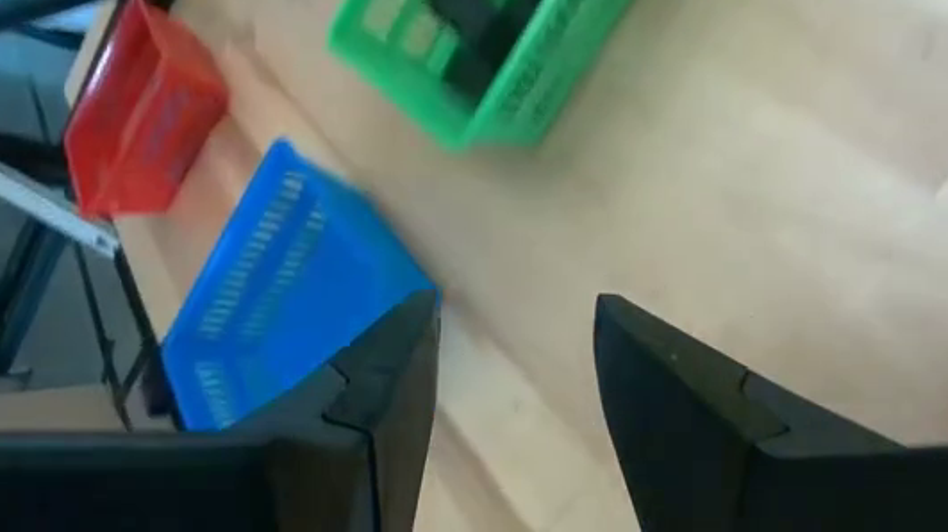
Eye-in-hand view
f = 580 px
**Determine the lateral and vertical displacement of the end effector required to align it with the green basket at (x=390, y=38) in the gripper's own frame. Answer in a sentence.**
You'd move 5 centimetres left and 4 centimetres up.

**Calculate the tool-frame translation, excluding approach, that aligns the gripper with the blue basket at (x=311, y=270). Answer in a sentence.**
Move the gripper 10 centimetres left and 9 centimetres down.

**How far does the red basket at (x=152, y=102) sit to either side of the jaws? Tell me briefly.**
Just about 23 centimetres left.

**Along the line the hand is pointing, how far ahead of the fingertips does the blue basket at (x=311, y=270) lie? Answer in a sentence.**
I'd say 21 centimetres.

